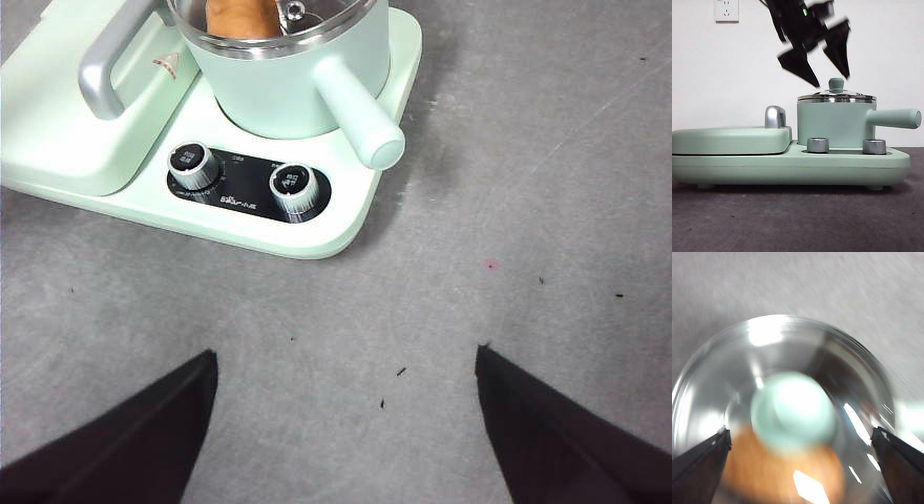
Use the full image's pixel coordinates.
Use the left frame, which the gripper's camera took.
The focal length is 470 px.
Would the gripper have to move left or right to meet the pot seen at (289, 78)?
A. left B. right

A

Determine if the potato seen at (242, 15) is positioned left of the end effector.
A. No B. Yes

B

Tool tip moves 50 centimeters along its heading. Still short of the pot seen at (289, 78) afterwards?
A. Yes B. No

B

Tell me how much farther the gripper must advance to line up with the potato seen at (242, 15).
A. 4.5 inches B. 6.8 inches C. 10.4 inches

C

